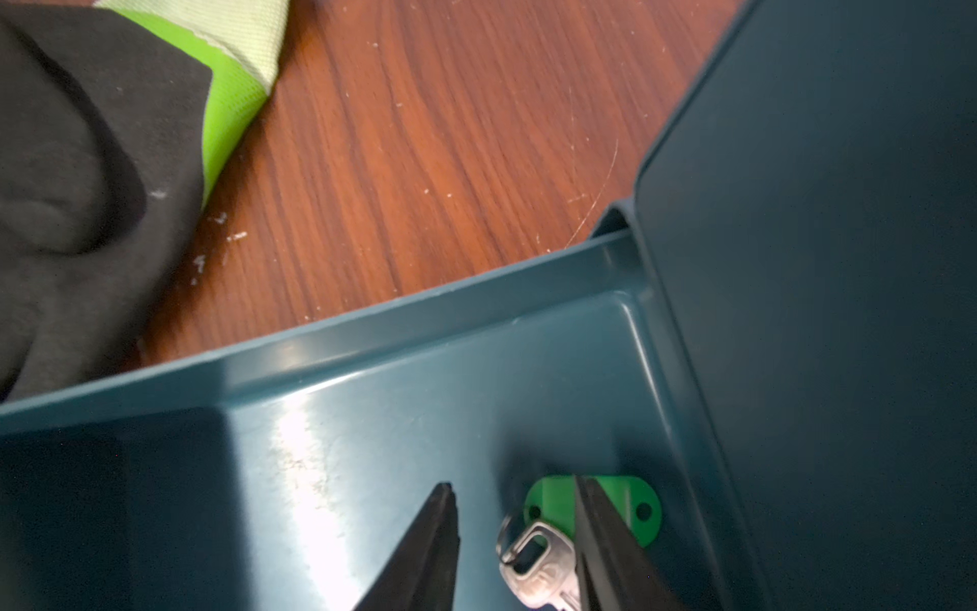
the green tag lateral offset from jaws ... 17 mm right
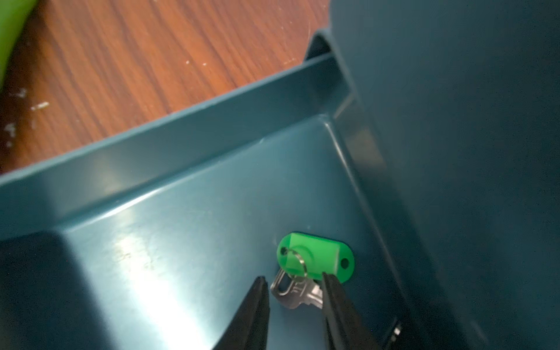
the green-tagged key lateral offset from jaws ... 15 mm right
